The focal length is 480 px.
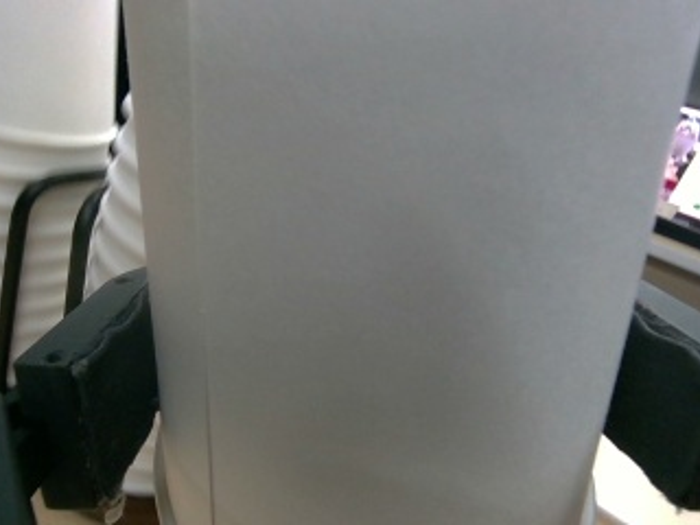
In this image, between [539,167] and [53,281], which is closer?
[539,167]

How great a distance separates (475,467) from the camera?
0.06 metres

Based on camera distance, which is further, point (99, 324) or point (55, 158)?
point (55, 158)

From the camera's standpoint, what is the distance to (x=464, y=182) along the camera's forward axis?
0.158ft

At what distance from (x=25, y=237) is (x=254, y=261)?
0.18 m

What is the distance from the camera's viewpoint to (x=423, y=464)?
62 mm

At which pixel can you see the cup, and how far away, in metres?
[392, 250], 0.050 metres

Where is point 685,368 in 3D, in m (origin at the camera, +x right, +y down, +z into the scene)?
(0.046, 0.014, 0.067)

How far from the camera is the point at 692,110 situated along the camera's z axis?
171.2 cm

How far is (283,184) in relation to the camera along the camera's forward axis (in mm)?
49

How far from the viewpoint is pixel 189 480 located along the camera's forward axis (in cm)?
6.9

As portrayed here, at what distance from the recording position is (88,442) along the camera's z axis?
0.197ft

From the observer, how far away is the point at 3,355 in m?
0.21

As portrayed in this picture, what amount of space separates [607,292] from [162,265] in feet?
0.18

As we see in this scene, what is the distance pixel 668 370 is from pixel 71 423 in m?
0.08

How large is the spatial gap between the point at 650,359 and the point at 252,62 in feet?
0.23

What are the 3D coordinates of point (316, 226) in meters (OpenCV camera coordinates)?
(-0.004, -0.004, 0.050)

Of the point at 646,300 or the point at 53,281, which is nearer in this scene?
the point at 646,300
